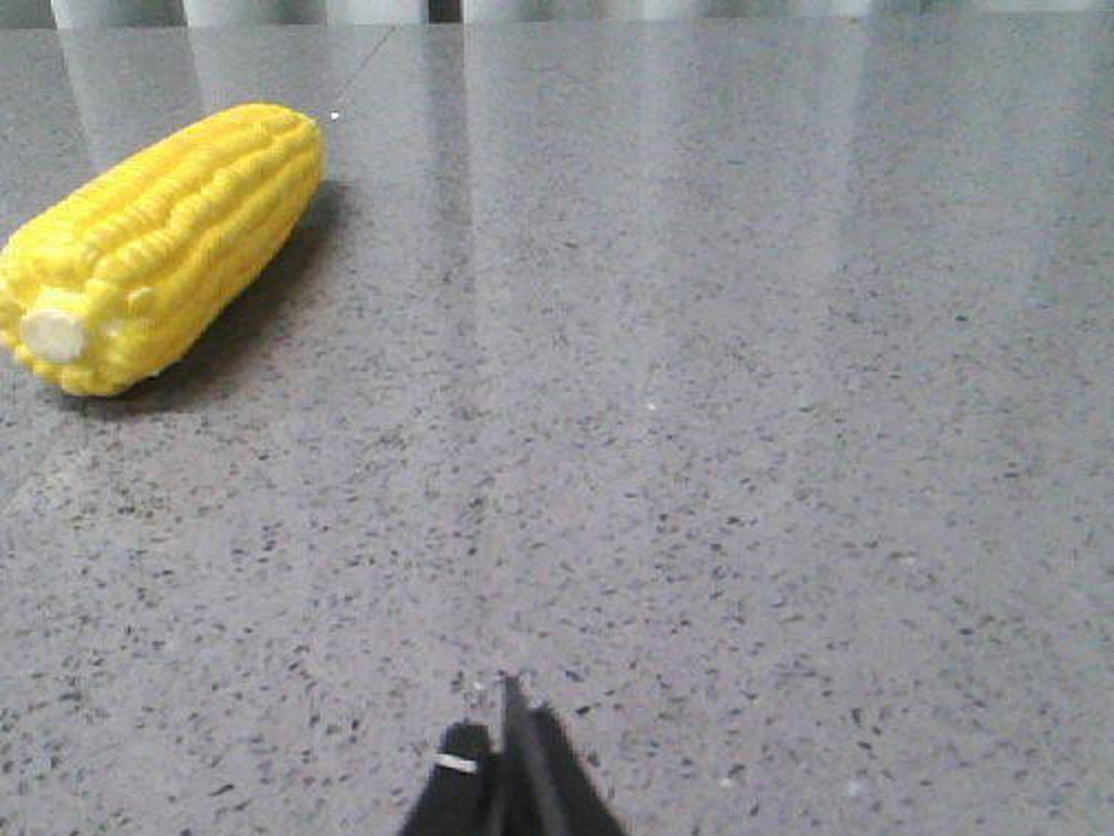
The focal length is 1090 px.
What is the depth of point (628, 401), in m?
0.281
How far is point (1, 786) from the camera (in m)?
0.182
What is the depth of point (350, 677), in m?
0.200
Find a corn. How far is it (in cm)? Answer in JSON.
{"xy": [104, 288], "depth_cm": 26.2}
